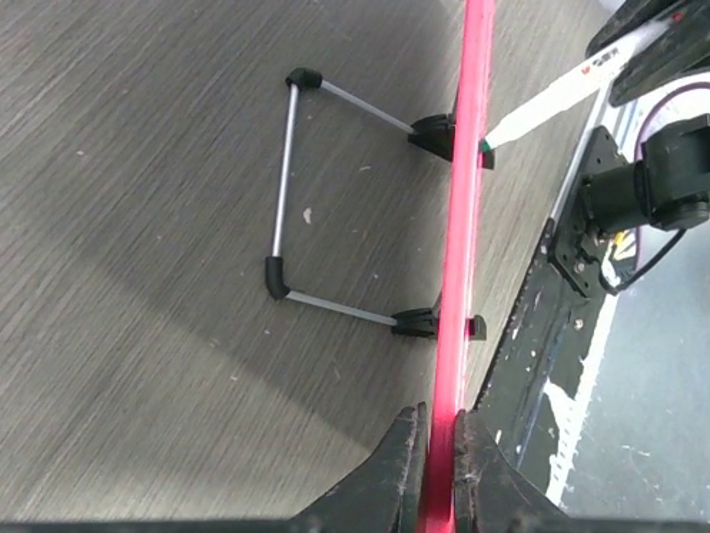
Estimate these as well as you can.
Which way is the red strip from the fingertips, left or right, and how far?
1.0cm to the right.
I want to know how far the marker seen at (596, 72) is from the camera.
20.9cm.
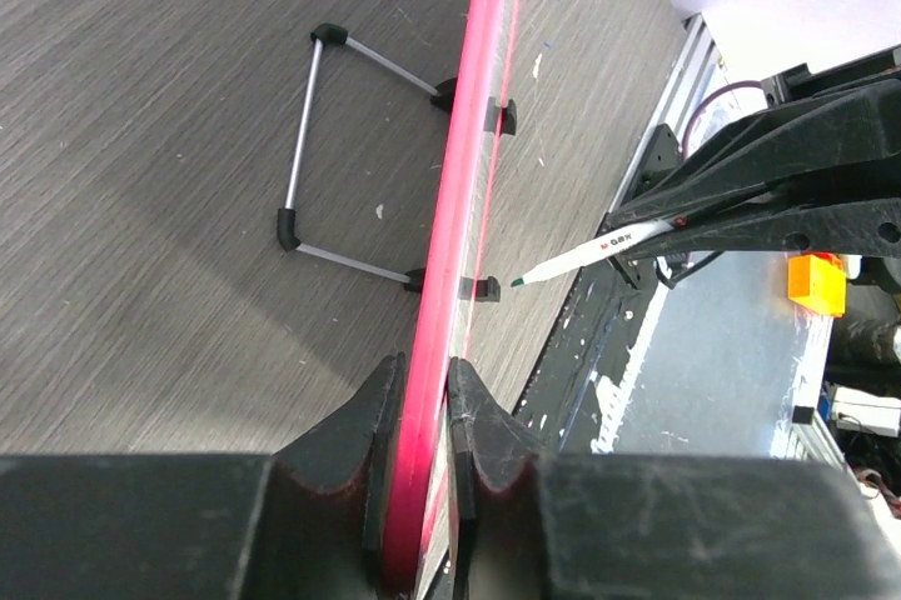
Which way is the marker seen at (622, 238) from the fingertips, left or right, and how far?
9.4cm to the right.
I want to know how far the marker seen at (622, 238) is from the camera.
25.3cm.
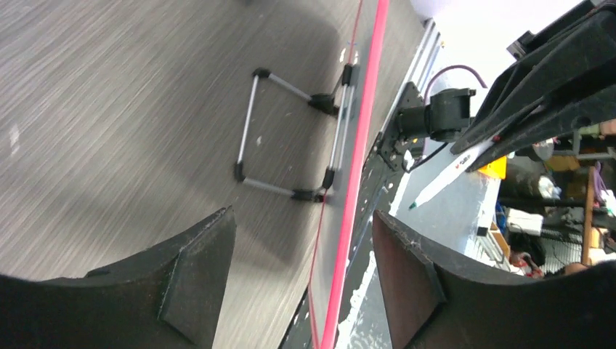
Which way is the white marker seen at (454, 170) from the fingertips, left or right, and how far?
11.5cm to the right.
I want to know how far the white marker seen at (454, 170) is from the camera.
24.0cm.
